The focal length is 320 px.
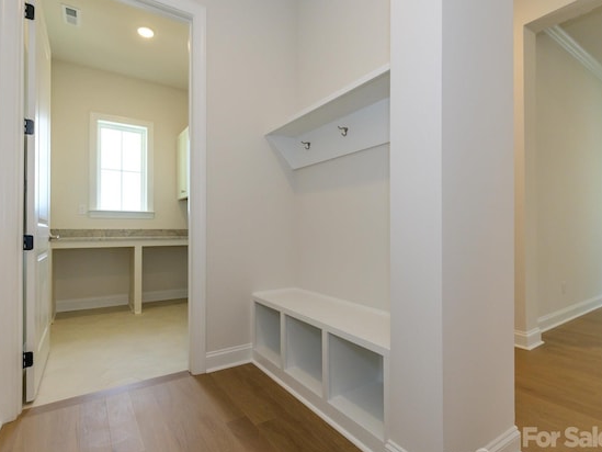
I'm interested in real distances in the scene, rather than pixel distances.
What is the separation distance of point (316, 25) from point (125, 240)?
2.80m

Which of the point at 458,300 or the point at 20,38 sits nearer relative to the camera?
the point at 458,300

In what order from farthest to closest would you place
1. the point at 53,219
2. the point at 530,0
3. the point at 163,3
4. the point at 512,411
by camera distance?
the point at 53,219
the point at 530,0
the point at 163,3
the point at 512,411

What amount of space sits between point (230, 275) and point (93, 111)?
2.98 m

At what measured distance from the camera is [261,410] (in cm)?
157

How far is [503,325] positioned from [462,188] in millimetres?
576

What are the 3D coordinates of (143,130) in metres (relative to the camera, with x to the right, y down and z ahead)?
(-2.03, -1.23, 3.95)

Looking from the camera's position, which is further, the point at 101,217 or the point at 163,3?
the point at 101,217

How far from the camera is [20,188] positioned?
4.85 feet

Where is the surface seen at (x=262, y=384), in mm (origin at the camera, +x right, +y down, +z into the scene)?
(-231, 940, 1853)

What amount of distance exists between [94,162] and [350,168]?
10.5 ft

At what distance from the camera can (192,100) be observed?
2016 mm

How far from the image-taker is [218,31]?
2.11 meters

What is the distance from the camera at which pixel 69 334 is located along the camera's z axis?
106 inches

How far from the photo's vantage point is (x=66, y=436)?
4.41 feet

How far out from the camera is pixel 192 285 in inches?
78.5

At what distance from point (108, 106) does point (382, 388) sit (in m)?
4.11

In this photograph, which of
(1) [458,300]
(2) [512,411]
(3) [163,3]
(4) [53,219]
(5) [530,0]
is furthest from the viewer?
(4) [53,219]

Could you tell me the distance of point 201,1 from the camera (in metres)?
2.04

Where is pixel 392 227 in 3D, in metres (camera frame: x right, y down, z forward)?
(0.34, 0.01, 1.19)

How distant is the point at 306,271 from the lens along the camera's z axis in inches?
93.3

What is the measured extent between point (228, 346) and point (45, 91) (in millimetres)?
2097

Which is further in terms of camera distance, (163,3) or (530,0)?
(530,0)
